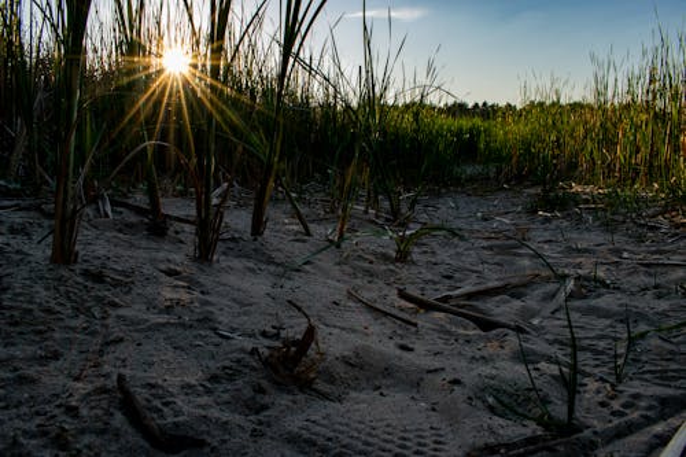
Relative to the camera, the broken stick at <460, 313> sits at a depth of 1.4 m.
